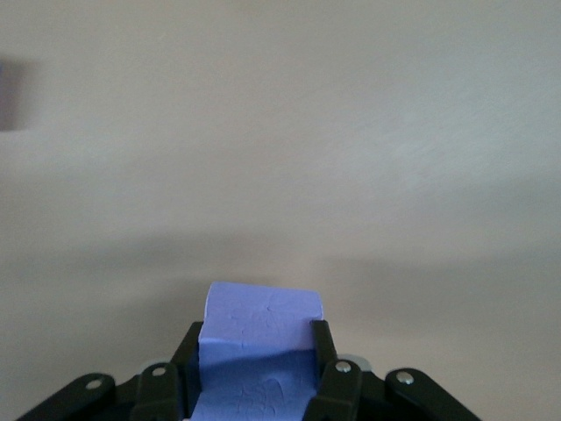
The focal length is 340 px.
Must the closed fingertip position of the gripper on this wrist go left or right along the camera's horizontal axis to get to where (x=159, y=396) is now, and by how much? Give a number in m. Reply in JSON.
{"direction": "left", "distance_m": 0.025}

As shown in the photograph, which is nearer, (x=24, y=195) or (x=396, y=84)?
(x=396, y=84)

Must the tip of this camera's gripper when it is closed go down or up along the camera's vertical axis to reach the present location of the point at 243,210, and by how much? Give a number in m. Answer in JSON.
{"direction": "up", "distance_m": 0.061}

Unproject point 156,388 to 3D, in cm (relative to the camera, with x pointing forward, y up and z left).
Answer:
(10.4, -5.5, 3.9)

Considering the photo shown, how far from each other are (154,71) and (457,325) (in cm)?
35.5

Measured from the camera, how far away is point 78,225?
1.029 feet

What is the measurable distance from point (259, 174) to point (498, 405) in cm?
30.1

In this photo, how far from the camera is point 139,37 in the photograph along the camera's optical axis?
0.989ft

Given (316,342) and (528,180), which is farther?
(528,180)

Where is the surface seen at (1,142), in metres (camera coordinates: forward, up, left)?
(0.313, 0.064, 0.262)

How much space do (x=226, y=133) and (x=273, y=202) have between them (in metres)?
0.074

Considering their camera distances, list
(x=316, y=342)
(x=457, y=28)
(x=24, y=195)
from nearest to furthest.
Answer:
1. (x=316, y=342)
2. (x=457, y=28)
3. (x=24, y=195)

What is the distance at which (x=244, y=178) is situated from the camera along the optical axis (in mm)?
304

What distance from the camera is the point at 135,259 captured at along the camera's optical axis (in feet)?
1.027

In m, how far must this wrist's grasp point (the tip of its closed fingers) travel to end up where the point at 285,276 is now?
0.144

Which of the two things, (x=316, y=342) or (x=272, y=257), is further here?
(x=272, y=257)

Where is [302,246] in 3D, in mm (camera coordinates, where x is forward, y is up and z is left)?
(305, -31, -18)

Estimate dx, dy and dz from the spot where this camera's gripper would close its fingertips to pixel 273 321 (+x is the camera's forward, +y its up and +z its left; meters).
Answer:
(-0.016, 0.012, -0.007)

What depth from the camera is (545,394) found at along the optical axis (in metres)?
0.302

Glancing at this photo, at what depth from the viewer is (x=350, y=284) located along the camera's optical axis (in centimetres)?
30.5

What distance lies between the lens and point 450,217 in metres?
0.298

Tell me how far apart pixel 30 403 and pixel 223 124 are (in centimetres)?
32.5

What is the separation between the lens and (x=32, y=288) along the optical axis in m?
0.318

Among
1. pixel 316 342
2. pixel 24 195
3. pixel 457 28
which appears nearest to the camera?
pixel 316 342

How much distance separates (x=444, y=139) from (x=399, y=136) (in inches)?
1.56

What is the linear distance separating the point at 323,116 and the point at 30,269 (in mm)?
309

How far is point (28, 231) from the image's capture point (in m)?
0.316
